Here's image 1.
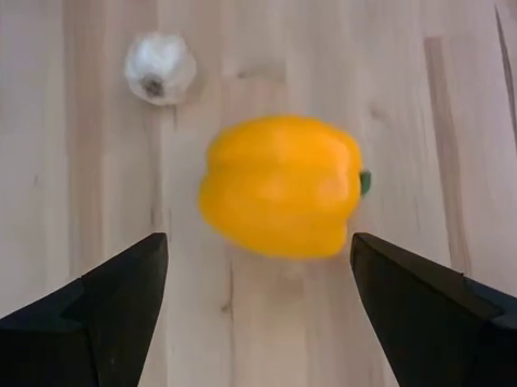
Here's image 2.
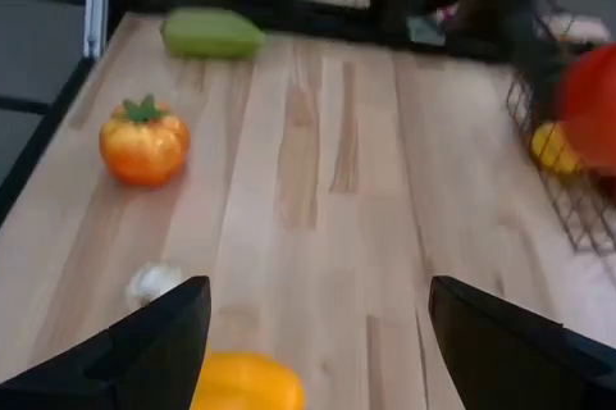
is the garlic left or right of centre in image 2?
Left.
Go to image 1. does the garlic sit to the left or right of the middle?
Left.
